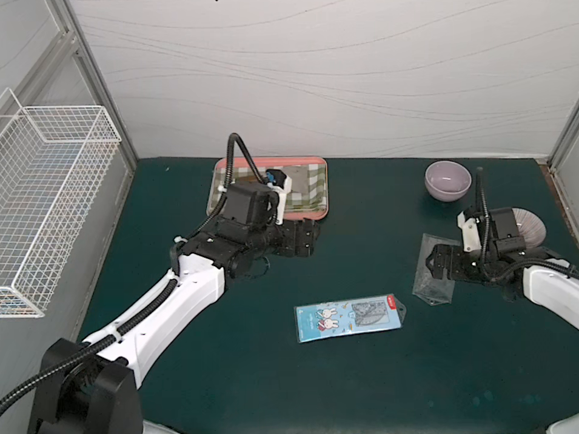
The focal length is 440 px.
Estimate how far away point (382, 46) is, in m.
1.017
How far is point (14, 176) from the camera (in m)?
0.750
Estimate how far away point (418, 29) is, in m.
0.981
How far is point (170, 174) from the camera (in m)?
1.217
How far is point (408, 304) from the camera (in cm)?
96.1
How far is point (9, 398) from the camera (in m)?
0.390
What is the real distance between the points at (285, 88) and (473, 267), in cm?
62.1
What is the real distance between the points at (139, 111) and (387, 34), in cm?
64.7
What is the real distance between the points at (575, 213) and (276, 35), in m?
0.895
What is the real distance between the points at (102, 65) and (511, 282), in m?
0.980
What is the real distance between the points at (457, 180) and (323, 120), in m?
0.381
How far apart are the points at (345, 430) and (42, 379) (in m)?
0.555
